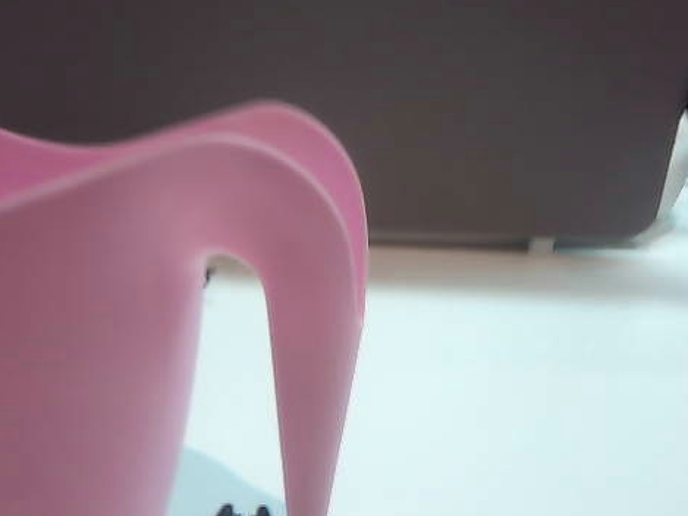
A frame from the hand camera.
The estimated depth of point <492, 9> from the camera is 24 inches.
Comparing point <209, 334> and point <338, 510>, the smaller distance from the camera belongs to point <338, 510>.
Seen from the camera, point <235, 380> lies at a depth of 18 inches.
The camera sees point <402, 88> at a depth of 25 inches.
